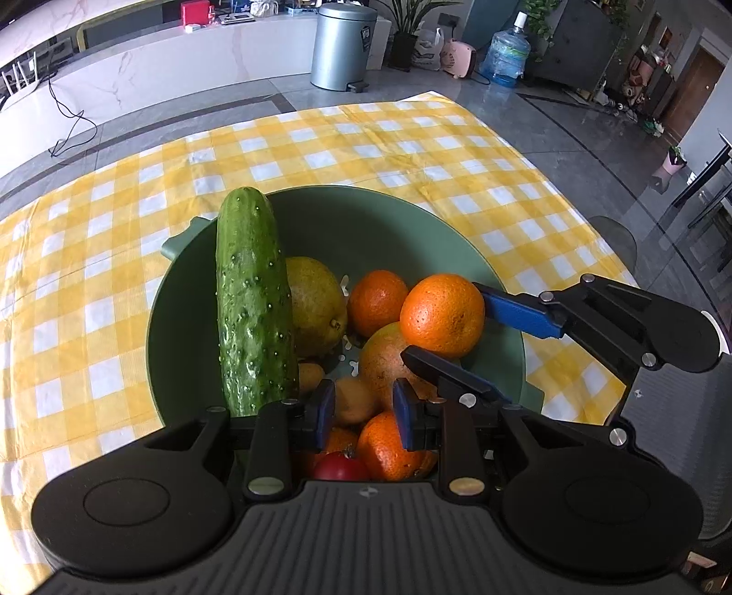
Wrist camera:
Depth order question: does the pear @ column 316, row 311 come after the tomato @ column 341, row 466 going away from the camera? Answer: Yes.
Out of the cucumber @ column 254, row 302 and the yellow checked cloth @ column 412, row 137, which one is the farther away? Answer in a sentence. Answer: Of the cucumber @ column 254, row 302 and the yellow checked cloth @ column 412, row 137, the one with the larger depth is the yellow checked cloth.
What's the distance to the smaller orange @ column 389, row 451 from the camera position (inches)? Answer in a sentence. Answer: The smaller orange @ column 389, row 451 sits 5.8 inches from the camera.
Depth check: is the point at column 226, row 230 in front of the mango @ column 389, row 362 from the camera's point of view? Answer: Yes.
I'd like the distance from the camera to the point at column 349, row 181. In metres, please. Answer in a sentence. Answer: Along the camera's viewing axis, the point at column 349, row 181 is 0.337 metres out.
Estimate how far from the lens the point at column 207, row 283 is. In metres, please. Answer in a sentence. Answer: The camera is separated from the point at column 207, row 283 by 0.182 metres.
